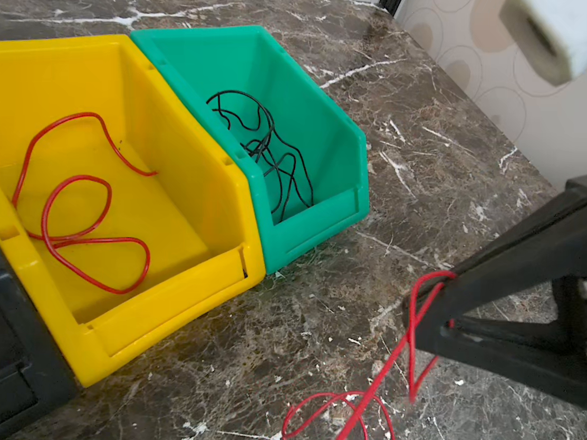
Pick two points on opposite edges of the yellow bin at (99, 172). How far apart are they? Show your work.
Real span ≈ 18.3 cm
Opposite edges: (22, 41), (187, 322)
Span in pixels = sqrt((187 - 22)^2 + (322 - 41)^2) = 326 px
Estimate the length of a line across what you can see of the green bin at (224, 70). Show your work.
Real span ≈ 18.3 cm
Opposite edges: (214, 28), (333, 235)
Span in pixels = sqrt((333 - 214)^2 + (235 - 28)^2) = 239 px
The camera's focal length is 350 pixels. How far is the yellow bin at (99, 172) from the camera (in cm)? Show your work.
Distance = focal length * real span / span in pixels = 350 * 18.3 / 326 = 19.6 cm
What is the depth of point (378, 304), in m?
0.309
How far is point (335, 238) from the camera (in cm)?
32.8
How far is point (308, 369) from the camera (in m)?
0.255
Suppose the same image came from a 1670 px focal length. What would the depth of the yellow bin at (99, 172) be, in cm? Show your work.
Distance = focal length * real span / span in pixels = 1670 * 18.3 / 326 = 93.7 cm
